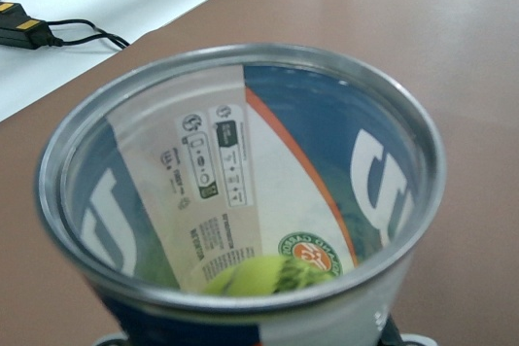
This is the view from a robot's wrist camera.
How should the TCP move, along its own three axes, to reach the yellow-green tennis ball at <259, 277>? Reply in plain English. To land the fingertips on the yellow-green tennis ball at <259, 277>, translate the gripper 0.3in left, 0.5in up and 0.8in forward.
